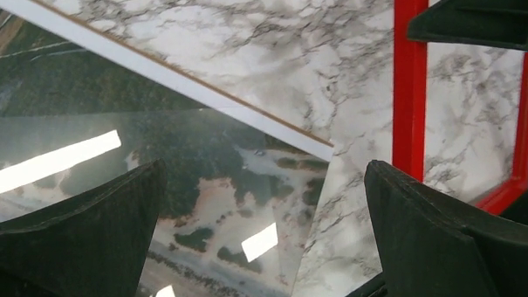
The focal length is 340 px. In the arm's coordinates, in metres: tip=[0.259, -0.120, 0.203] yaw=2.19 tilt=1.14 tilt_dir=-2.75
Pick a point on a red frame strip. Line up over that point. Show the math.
Red frame strip: pixel (415, 91)
Going straight down, the gripper lands at: (185, 185)
Error right in the picture: about 0.150 m
Error up in the picture: about 0.071 m
Picture right, in the arm's axes = (cos(yaw), sin(yaw)) = (cos(2.19), sin(2.19)) = (-0.580, 0.814)
Picture up, in the arm's axes = (-sin(yaw), cos(yaw)) = (-0.814, -0.580)
Move = error right * picture right + error up * picture up = 0.150 * (-0.580, 0.814) + 0.071 * (-0.814, -0.580) = (-0.145, 0.081) m
Target = tip + move = (0.259, -0.120) + (-0.145, 0.081) = (0.114, -0.039) m
Length of the move = sqrt((-0.145)^2 + 0.081^2) = 0.166 m
Lined up to begin with (within 0.02 m)? 0.166 >= 0.02, so no
